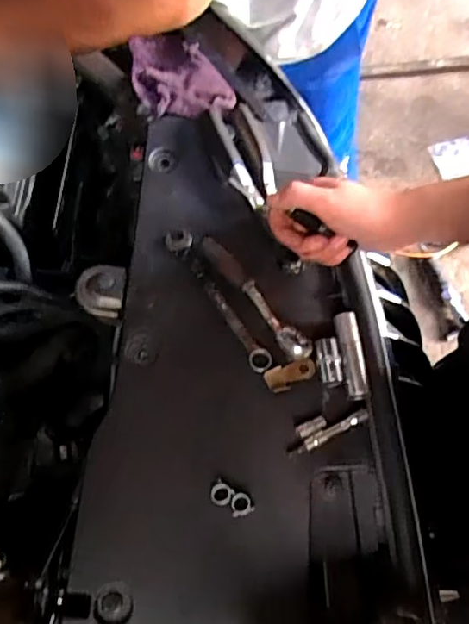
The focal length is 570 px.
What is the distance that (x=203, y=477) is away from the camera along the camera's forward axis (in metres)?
0.465

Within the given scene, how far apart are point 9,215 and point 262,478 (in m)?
0.373

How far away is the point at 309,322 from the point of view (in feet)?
1.739

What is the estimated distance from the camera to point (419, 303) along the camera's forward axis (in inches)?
56.19

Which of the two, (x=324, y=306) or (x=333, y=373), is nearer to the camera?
(x=333, y=373)

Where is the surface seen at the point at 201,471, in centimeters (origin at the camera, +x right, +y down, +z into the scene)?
(-2.7, 13.4, 46.7)

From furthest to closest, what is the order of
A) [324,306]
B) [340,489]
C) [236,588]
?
1. [324,306]
2. [340,489]
3. [236,588]

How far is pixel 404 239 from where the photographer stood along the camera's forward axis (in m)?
0.484

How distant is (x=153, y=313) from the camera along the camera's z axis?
531mm

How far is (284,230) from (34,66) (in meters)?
0.274

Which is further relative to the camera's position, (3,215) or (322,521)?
(3,215)

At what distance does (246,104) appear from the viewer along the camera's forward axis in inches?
24.71

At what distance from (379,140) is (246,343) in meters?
1.297

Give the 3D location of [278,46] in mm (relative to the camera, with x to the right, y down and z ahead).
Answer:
(54, -324, 713)

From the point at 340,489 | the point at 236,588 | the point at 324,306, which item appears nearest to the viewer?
the point at 236,588

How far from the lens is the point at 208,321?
0.523 metres

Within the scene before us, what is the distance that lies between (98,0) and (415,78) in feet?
4.739

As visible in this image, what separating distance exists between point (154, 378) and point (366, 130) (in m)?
1.348

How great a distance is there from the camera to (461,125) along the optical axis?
5.393 feet

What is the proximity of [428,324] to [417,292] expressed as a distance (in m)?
0.087

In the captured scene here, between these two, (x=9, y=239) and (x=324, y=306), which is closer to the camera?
(x=324, y=306)

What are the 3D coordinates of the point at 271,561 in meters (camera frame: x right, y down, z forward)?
(0.029, 0.196, 0.436)

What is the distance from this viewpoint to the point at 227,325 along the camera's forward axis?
0.518m
